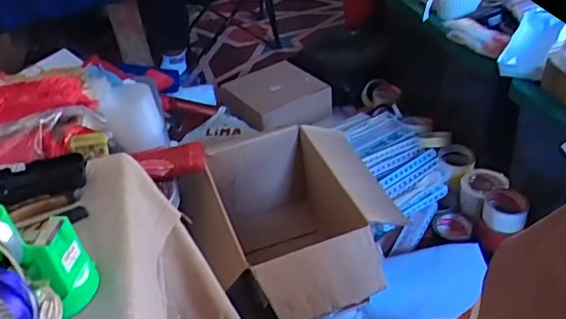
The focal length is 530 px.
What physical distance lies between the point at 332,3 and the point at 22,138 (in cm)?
148.1

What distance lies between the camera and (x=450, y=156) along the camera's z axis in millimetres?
1268

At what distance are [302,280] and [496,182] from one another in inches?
23.91

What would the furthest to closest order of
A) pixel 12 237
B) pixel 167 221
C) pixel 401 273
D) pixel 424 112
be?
pixel 424 112
pixel 401 273
pixel 167 221
pixel 12 237

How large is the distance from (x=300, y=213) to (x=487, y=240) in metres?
0.400

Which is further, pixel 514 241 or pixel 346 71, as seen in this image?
pixel 346 71

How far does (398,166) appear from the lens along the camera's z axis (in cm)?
125.3

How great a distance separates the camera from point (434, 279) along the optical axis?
1087mm

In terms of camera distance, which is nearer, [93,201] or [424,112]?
[93,201]

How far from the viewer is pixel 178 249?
28.33 inches

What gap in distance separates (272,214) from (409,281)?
31.8cm

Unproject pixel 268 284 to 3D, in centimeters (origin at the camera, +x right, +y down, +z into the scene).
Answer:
(-2.2, 19.2, 81.8)

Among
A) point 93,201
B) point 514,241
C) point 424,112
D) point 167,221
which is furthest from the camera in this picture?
point 424,112

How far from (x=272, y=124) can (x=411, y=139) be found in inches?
17.29

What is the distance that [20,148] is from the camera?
0.932 metres

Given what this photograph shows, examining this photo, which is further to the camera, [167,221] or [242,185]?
[242,185]

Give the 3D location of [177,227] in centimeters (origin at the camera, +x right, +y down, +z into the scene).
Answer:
(-14.2, 9.1, 71.0)

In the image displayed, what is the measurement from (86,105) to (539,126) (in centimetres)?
89.5

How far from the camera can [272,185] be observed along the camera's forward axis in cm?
114.0

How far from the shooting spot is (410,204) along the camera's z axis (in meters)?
1.204

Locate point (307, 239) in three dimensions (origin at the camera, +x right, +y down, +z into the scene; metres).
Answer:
(0.055, 0.176, 1.167)

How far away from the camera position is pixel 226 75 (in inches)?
80.18

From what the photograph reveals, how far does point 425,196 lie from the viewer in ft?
3.973
